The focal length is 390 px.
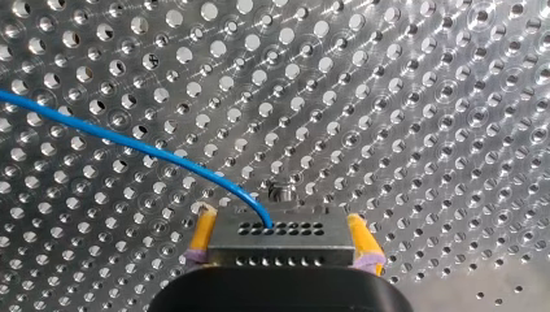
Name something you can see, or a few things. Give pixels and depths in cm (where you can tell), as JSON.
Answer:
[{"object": "connector", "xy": [279, 239]}, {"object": "cable", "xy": [130, 143]}, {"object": "table", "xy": [420, 98], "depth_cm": 24.1}]

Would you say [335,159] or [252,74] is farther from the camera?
[335,159]

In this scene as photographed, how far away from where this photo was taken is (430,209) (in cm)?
27.5

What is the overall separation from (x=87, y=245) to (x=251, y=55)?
0.583ft

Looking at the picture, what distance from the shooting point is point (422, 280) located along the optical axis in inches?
11.86

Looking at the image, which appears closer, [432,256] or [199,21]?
[199,21]

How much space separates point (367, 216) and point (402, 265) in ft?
0.184

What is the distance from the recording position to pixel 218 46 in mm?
225

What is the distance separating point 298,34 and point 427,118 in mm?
97

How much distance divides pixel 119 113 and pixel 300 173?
0.393 ft

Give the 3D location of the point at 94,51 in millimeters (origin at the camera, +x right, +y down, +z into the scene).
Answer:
(-105, -66, 225)

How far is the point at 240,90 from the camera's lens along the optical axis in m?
0.237

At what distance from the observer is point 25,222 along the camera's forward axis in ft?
0.888

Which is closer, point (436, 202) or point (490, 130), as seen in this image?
point (490, 130)

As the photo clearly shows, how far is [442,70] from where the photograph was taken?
0.235m

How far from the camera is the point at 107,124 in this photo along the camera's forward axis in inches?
9.57

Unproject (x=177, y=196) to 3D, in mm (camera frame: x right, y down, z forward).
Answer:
(-68, 20, 267)

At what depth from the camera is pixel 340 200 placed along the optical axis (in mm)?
270
